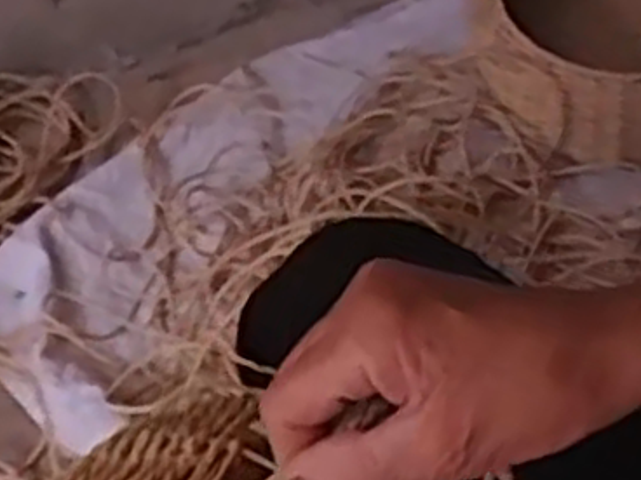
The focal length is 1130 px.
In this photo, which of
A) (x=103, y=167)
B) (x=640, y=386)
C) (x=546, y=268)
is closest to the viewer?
(x=640, y=386)

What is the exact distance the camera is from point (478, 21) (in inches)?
46.64

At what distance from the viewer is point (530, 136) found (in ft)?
3.854

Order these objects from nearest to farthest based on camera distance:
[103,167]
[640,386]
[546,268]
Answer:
1. [640,386]
2. [546,268]
3. [103,167]

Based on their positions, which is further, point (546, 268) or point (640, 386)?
point (546, 268)

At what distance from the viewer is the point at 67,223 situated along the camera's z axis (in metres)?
1.186

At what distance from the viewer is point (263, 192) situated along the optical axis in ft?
3.936

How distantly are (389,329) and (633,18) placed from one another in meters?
1.117

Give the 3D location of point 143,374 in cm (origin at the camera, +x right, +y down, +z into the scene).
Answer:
(-16.4, 12.7, 109.4)

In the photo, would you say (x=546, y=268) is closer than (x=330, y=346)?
No

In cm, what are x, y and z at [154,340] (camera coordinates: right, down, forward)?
(-15.5, 9.5, 110.2)

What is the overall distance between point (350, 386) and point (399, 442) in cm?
2.3

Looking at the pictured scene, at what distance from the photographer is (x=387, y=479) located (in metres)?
0.341

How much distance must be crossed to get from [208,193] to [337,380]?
2.797ft

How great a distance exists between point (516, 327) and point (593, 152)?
2.862 ft

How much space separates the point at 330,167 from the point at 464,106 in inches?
6.50

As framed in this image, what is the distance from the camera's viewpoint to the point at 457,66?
4.036 feet

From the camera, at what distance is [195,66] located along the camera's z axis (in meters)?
1.382

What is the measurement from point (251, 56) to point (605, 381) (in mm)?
1113

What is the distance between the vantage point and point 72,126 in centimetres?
132.0

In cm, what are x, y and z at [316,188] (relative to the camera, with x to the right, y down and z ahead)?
(-0.3, -5.2, 115.5)

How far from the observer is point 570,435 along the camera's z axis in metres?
0.346

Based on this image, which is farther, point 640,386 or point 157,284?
point 157,284
